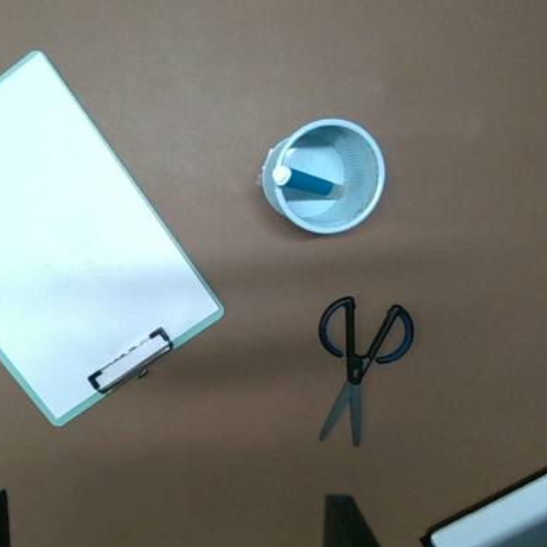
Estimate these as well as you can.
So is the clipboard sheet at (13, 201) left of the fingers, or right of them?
Left

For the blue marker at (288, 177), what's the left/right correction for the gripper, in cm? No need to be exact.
8 cm to the right

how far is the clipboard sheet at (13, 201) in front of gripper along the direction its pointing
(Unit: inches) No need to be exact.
Approximately 15 in

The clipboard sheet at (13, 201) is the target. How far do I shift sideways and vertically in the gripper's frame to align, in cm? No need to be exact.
18 cm to the left, 12 cm up

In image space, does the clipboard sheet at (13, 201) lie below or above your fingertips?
Above

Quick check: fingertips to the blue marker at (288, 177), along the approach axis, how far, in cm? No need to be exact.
Approximately 26 cm

